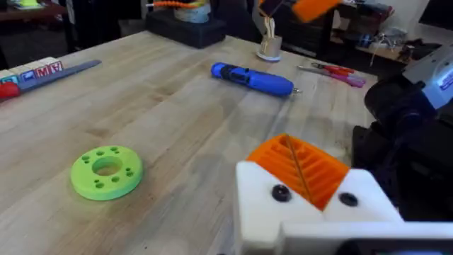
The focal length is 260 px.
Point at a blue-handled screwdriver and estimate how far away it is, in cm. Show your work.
Location: (253, 78)
Endpoints: (211, 67), (293, 90)
Size in pixels = sqrt((293 - 211)^2 + (90 - 67)^2) = 85 px
True size ≈ 20.9 cm
Distance from the camera = focal length * true size / size in pixels = 260 * 20.9 / 85 = 63.9 cm
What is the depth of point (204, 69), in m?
0.697
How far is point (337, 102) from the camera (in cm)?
64.9
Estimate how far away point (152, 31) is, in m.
0.872
